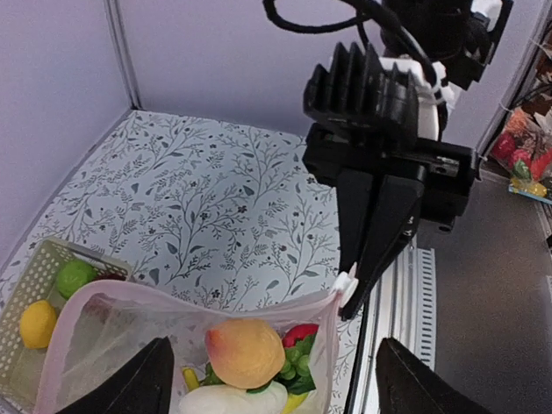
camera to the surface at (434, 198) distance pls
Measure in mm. 159
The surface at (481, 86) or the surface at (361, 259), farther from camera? surface at (481, 86)
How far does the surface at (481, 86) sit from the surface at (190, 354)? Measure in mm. 807
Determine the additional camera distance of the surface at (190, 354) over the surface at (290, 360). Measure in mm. 92
